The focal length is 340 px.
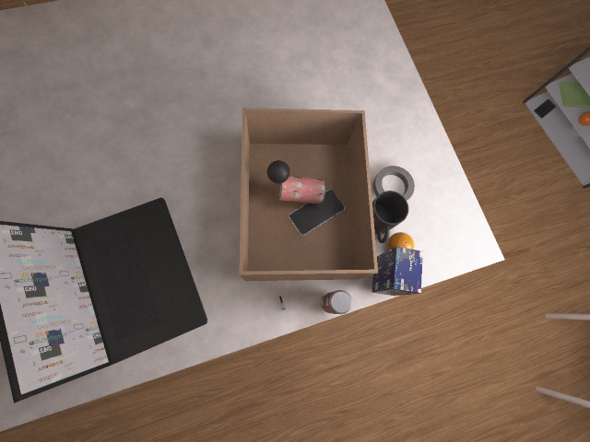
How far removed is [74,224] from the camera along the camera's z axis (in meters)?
0.879

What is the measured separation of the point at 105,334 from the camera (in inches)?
31.77

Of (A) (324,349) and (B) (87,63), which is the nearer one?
(B) (87,63)

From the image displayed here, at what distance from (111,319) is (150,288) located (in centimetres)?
11.3

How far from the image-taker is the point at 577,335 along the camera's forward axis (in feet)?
5.873

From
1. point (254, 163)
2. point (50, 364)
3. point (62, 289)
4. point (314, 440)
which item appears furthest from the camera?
point (314, 440)

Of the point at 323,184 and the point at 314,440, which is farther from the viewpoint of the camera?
the point at 314,440

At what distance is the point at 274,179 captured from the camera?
810 millimetres

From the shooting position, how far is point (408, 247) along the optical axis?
86.4cm

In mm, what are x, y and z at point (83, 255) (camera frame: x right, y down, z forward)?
(-535, 87, 850)

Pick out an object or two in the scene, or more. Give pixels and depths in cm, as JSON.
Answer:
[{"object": "phone", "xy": [316, 213], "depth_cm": 92.3}, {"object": "ball", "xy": [278, 171], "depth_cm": 80.0}, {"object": "can", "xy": [336, 302], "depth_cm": 74.5}]

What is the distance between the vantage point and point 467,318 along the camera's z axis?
1772mm

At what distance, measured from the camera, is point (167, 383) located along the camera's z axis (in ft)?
5.223

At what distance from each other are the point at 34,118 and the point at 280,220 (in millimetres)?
752

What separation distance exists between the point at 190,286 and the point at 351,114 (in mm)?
592

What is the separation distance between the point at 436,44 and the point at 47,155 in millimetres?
2283

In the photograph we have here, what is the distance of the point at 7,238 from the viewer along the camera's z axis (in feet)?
2.280

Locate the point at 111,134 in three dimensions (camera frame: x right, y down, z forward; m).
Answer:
(-0.520, -0.244, 0.949)
